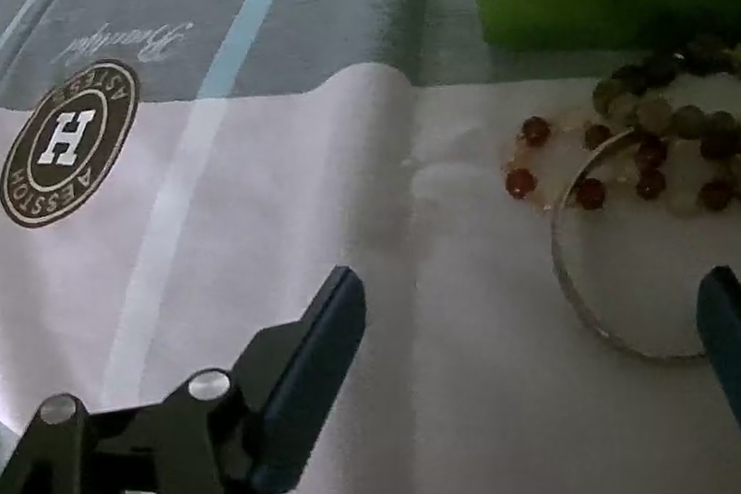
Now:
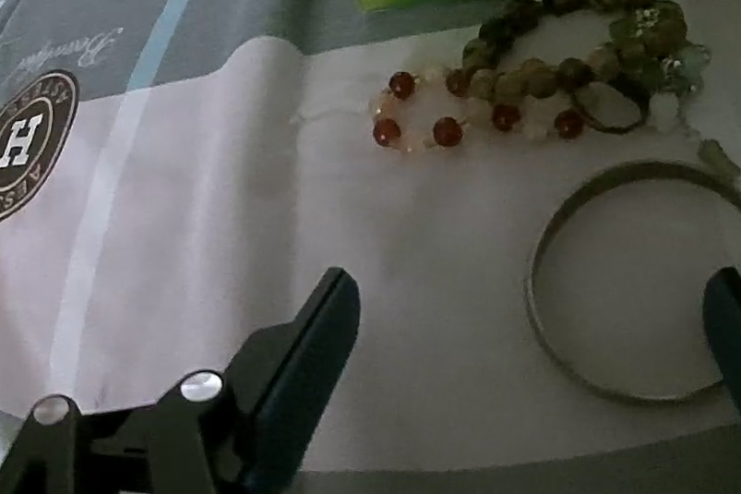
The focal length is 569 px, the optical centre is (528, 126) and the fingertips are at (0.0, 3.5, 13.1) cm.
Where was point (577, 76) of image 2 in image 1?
[722, 141]
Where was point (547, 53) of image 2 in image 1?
[687, 111]
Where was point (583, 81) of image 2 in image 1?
[731, 151]
